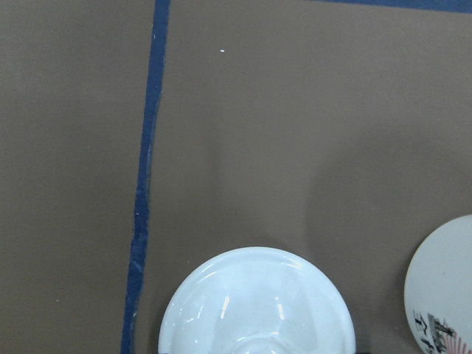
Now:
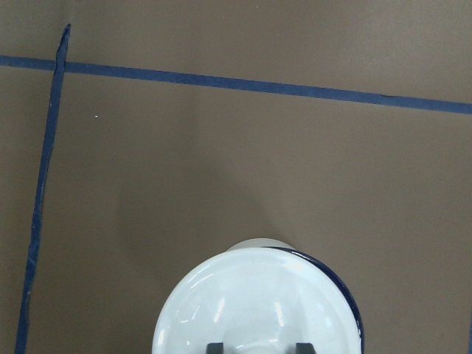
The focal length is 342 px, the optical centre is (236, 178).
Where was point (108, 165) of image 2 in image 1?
[243, 119]
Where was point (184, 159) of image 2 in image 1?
[354, 106]
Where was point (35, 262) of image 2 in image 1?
[141, 267]
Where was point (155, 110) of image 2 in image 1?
[307, 39]
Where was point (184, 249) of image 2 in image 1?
[363, 236]
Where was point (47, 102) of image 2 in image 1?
[148, 34]
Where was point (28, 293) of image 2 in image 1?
[131, 315]
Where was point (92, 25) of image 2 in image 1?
out of view
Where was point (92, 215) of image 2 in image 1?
[224, 193]
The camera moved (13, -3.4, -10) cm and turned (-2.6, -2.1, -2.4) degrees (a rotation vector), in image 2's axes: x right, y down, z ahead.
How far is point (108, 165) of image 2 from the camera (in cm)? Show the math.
In image 1: (243, 119)
Lens distortion: small
Corrected for the turn = (243, 119) rotated by (2.6, 2.1, 2.4) degrees = (258, 103)
Disparity in x = 258 − 108 = 150 px
Pixels from centre = 258 − 236 = 22 px
Depth = (focal length × move right − pixels from centre × move ahead) / disparity = (342 × 13 − 22 × (-10)) / 150 = (4446 − (-220)) / 150 = 4666 / 150 = 31.1 cm
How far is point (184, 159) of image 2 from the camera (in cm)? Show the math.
In image 1: (354, 106)
Lens distortion: small
Corrected for the turn = (354, 106) rotated by (2.6, 2.1, 2.4) degrees = (373, 94)
Disparity in x = 373 − 184 = 189 px
Pixels from centre = 373 − 236 = 137 px
Depth = (focal length × move right − pixels from centre × move ahead) / disparity = (342 × 13 − 137 × (-10)) / 189 = (4446 − (-1370)) / 189 = 5816 / 189 = 30.8 cm
